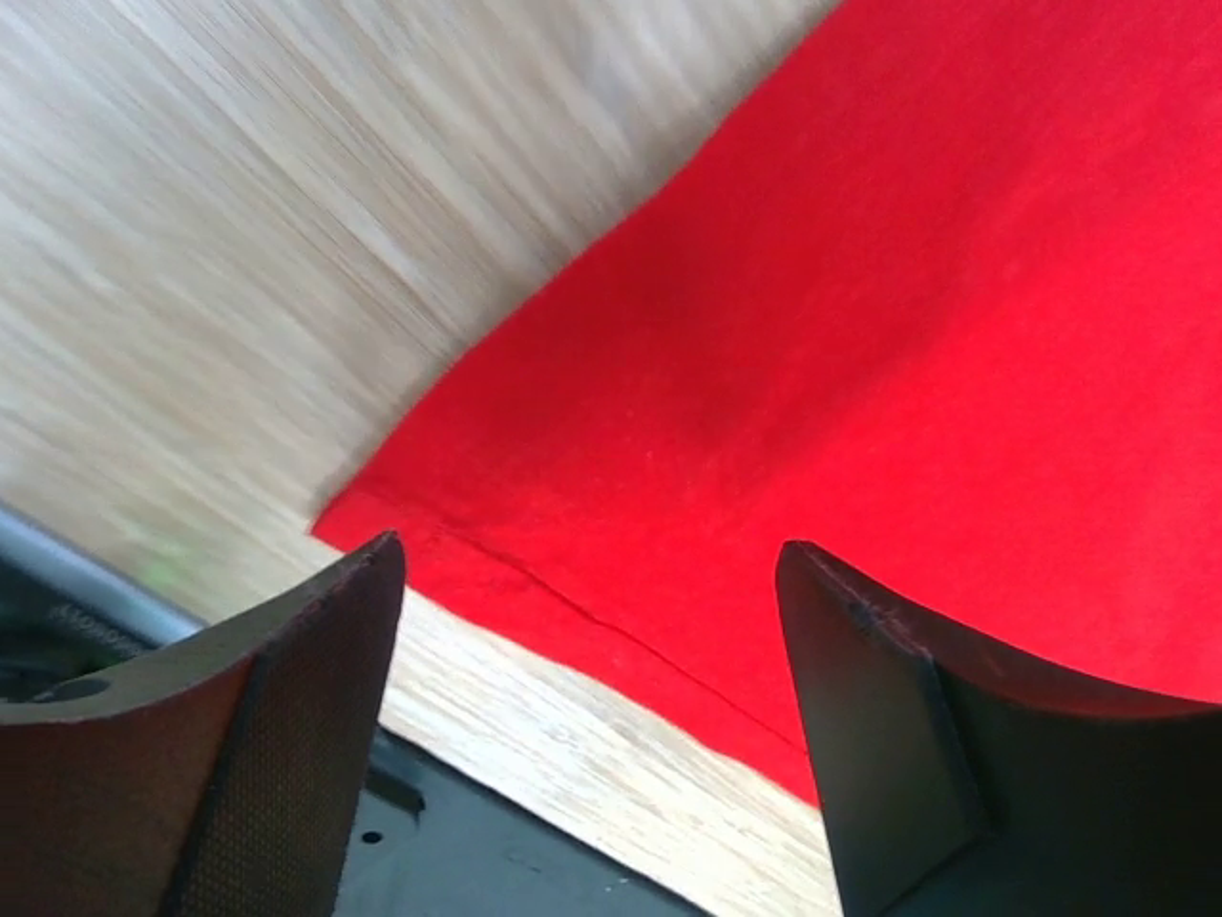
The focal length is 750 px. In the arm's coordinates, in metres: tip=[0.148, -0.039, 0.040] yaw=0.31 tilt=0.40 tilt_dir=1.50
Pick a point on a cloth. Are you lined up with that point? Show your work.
Cloth: pixel (905, 333)
Spot straight below the gripper: (576, 476)
Gap right in the image ~ 0.075 m
Gap up in the image ~ 0.033 m
Image right, in the arm's axes = (cos(yaw), sin(yaw)) = (cos(0.31), sin(0.31)) = (0.952, 0.305)
Image up, in the arm's axes = (-sin(yaw), cos(yaw)) = (-0.305, 0.952)
Move = gap right * image right + gap up * image up = 0.075 * (0.952, 0.305) + 0.033 * (-0.305, 0.952) = (0.061, 0.054) m
New position = tip + move = (0.148, -0.039) + (0.061, 0.054) = (0.209, 0.015) m
Length of the move = sqrt(0.061**2 + 0.054**2) = 0.081 m
Lined up (within 0.02 m)? 0.081 >= 0.02, so no
